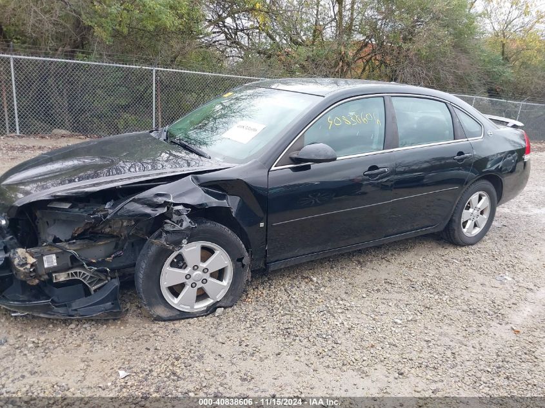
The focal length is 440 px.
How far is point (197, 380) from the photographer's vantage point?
2695 mm

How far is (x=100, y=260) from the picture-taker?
3008 millimetres

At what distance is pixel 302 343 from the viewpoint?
3.12 meters

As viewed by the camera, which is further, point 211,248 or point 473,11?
point 473,11

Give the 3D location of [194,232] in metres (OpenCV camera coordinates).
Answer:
(-0.55, 0.20, 3.10)

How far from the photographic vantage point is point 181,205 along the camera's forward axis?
2982mm

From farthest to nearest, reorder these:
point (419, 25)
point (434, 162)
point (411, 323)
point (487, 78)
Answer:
point (487, 78), point (419, 25), point (434, 162), point (411, 323)

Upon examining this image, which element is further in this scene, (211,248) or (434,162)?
(434,162)

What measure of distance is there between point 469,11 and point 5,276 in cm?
1605

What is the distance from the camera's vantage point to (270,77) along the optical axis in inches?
456

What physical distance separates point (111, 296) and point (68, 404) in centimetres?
77

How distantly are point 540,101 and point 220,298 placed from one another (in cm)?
1924

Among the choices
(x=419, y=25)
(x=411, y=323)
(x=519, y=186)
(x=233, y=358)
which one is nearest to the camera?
(x=233, y=358)

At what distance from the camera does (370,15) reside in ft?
44.2

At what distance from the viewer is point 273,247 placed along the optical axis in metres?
3.56

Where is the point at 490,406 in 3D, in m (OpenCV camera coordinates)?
(1.33, 1.24, 2.71)

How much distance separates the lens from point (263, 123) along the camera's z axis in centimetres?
379

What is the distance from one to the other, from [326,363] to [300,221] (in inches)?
44.6

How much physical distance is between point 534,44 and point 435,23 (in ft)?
25.7

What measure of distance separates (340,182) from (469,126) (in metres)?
2.00

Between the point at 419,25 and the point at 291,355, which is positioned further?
the point at 419,25

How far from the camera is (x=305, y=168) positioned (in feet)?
11.6

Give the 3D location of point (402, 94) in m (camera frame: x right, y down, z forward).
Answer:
(1.26, -1.06, 4.30)
